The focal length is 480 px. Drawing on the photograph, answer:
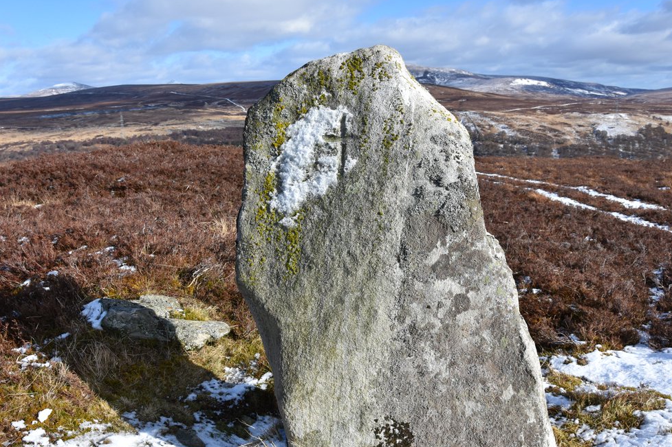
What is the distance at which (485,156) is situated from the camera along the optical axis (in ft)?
138

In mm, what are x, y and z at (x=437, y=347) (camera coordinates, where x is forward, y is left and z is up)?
(3599, -753, -933)

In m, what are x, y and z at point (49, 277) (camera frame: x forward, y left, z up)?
(6.14, 3.79, -0.72)

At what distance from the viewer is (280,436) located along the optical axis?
406 centimetres

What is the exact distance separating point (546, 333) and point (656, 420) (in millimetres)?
2331

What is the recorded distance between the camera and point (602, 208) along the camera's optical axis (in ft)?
62.3

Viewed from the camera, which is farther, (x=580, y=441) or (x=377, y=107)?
(x=580, y=441)

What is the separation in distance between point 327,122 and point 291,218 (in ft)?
2.48

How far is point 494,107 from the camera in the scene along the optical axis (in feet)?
261

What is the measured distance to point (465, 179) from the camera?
11.6 ft

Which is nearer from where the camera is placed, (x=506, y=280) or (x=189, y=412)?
(x=506, y=280)

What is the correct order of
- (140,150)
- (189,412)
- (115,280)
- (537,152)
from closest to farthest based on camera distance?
1. (189,412)
2. (115,280)
3. (140,150)
4. (537,152)

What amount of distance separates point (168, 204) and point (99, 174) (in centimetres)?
387

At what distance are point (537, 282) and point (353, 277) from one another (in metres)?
6.35

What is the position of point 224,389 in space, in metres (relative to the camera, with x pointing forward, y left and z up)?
(4.98, 1.19, -1.77)

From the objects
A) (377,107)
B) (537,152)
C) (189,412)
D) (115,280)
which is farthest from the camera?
(537,152)

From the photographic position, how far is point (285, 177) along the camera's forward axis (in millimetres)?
3645

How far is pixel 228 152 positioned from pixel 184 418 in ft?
54.1

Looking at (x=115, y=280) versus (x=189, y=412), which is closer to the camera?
(x=189, y=412)

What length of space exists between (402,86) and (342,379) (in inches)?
87.4

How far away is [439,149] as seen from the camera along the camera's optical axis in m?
3.53

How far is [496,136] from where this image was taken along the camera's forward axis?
53.3m

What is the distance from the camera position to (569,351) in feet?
22.2
